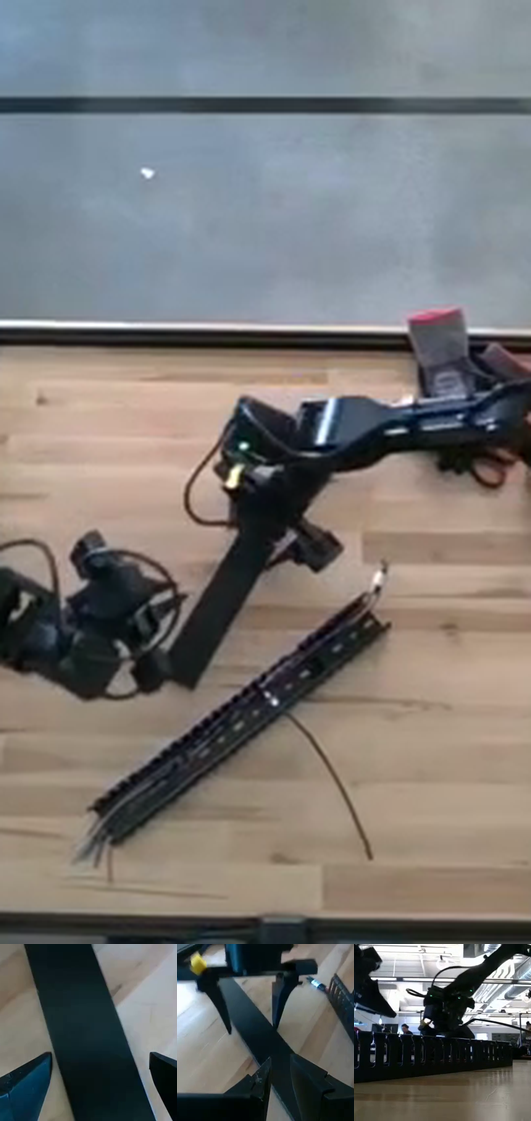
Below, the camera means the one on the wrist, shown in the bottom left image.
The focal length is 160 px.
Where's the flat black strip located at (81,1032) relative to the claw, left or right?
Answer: left
